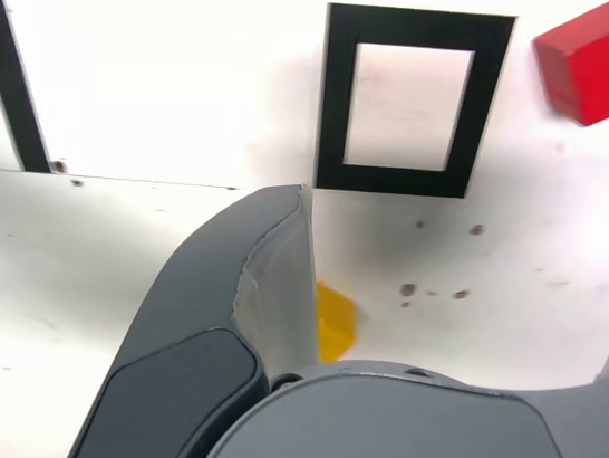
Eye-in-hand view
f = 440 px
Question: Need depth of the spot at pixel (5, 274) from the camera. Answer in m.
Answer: That's 0.326 m.

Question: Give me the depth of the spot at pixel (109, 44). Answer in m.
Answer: About 0.237 m.

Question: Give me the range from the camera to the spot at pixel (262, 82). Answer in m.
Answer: 0.244 m or so.

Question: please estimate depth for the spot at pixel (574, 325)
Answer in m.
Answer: Its depth is about 0.332 m.

